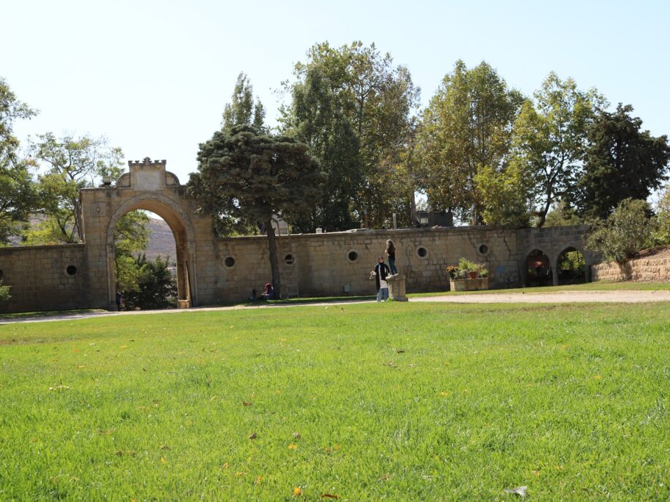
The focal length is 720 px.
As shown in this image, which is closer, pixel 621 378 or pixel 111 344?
pixel 621 378

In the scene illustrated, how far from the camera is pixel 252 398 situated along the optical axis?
18.4 feet

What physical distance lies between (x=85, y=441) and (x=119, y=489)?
960 mm

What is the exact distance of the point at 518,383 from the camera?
5.74 m

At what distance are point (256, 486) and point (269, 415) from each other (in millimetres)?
1361

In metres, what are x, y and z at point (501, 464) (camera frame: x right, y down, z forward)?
(0.90, 1.15, 3.90)

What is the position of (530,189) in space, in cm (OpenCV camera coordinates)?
(1117, -349, 4142)

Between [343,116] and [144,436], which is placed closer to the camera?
[144,436]

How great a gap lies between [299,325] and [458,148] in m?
34.4

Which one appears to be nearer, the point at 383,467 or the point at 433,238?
the point at 383,467

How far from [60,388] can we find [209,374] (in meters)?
1.34

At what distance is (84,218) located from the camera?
3233 cm

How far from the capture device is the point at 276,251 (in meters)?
33.3

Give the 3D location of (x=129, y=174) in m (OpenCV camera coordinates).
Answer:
(-9.35, -3.49, 32.88)

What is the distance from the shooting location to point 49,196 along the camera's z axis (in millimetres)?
31568

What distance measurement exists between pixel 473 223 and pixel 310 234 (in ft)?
57.4

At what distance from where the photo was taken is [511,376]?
6.02 m

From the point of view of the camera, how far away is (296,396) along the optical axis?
5.64 meters

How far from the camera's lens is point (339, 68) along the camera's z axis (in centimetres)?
4710

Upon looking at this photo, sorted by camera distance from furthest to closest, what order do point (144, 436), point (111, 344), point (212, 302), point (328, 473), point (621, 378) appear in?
point (212, 302) > point (111, 344) > point (621, 378) > point (144, 436) > point (328, 473)

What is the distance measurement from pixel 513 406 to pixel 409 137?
42.8 metres

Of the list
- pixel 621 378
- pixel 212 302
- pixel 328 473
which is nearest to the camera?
pixel 328 473

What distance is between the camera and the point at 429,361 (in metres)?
7.08
